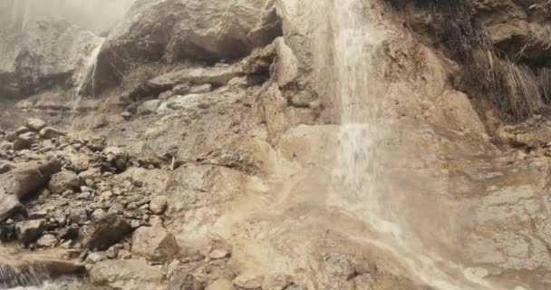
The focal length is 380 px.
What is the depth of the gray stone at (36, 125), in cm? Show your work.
Opposite edges: (26, 120), (45, 126)
Physical size ~ 37.2 cm
Size in the image = sqrt((45 - 26)**2 + (126 - 120)**2) = 20 px
Depth = focal length * physical size / size in the image = 380 * 37.2 / 20 = 706.8 cm
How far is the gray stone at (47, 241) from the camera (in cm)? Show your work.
Opposite edges: (36, 241), (58, 241)
Physical size ~ 24.6 cm
Size in the image = 58 - 36 = 22 px
Depth = focal length * physical size / size in the image = 380 * 24.6 / 22 = 424.9 cm
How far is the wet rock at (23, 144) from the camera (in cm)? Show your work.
Opposite edges: (13, 143), (31, 145)
Physical size ~ 31.2 cm
Size in the image = sqrt((31 - 13)**2 + (145 - 143)**2) = 18 px
Depth = focal length * physical size / size in the image = 380 * 31.2 / 18 = 658.7 cm
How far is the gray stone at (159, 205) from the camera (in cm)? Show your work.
Opposite edges: (158, 195), (158, 214)
Physical size ~ 24.3 cm
Size in the image = 214 - 195 = 19 px
Depth = focal length * physical size / size in the image = 380 * 24.3 / 19 = 486.0 cm
